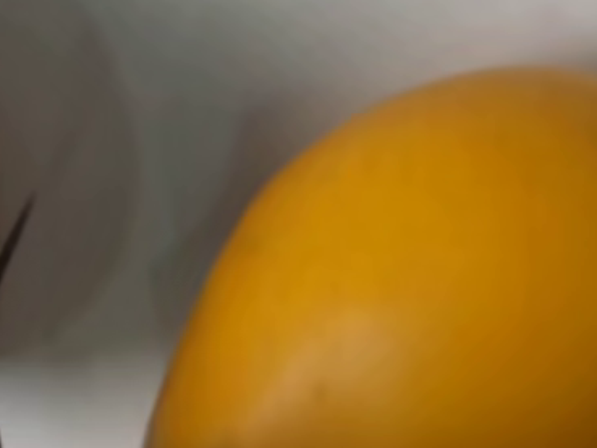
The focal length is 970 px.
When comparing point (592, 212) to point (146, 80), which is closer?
point (592, 212)

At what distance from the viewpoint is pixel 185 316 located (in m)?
0.146

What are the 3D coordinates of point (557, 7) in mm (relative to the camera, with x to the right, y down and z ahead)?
(31, -26, 117)

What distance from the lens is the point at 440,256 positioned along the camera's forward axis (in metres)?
0.086

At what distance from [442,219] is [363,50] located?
0.042 meters

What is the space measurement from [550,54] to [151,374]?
0.252 ft

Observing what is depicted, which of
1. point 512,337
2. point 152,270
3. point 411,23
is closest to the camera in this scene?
point 512,337

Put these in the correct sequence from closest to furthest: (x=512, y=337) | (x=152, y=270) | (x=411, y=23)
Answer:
1. (x=512, y=337)
2. (x=411, y=23)
3. (x=152, y=270)

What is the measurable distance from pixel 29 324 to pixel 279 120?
53mm

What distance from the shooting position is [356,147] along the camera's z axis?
0.096 metres

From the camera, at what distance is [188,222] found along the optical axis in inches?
5.48

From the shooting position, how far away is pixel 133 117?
5.26 inches

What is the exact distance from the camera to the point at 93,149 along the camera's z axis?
137 mm

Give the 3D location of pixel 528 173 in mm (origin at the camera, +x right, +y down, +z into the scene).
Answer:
(21, -5, 87)

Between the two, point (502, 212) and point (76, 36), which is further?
point (76, 36)

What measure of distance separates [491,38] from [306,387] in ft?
0.178

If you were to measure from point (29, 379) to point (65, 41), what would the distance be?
56mm

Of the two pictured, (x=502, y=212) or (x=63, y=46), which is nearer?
(x=502, y=212)

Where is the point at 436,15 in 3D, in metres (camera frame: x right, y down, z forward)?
(0.017, -0.026, 0.120)

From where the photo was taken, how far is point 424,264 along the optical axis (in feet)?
0.284

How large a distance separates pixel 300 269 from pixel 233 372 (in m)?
0.012

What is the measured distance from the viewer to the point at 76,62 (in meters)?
0.132

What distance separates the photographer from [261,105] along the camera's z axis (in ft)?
0.424
